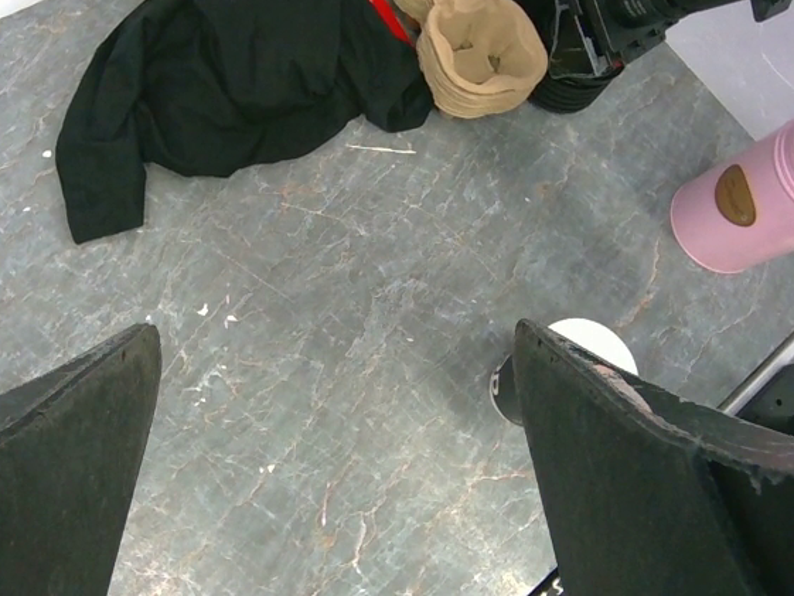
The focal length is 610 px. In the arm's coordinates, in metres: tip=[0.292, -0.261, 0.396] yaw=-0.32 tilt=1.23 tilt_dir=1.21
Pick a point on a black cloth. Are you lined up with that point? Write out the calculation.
Black cloth: pixel (255, 54)
Spot straight below the gripper: (277, 435)
Offset right in the picture: about -0.033 m
Offset up in the picture: about 0.316 m
Picture right, in the arm's axes = (cos(yaw), sin(yaw)) = (cos(-0.32), sin(-0.32)) = (0.949, -0.315)
Picture up, in the arm's axes = (-sin(yaw), cos(yaw)) = (0.315, 0.949)
Move = offset right * picture right + offset up * picture up = -0.033 * (0.949, -0.315) + 0.316 * (0.315, 0.949) = (0.068, 0.310) m
Goal = tip + move = (0.292, -0.261) + (0.068, 0.310) = (0.360, 0.049) m
Distance to move = sqrt(0.068^2 + 0.310^2) = 0.317 m
Lined up (within 0.02 m)? 0.317 >= 0.02, so no
